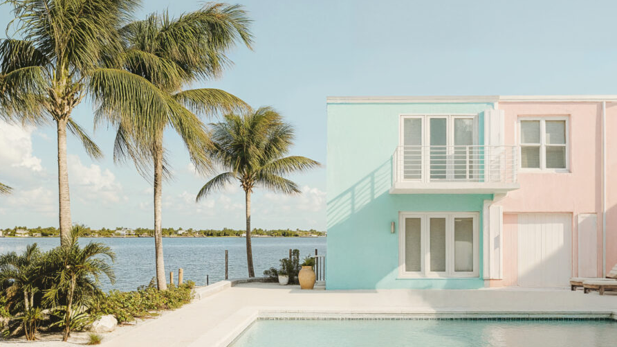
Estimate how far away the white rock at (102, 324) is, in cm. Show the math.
Edge pixels: (91, 326), (117, 321)
Actual size ≈ 39.0 cm
Size in the image = √((117 − 91)² + (326 − 321)²) = 26 px
Focal length ≈ 590 px
Distance from the camera = focal length × actual size ÷ size in the image = 590 × 39.0 ÷ 26 = 885.0 cm
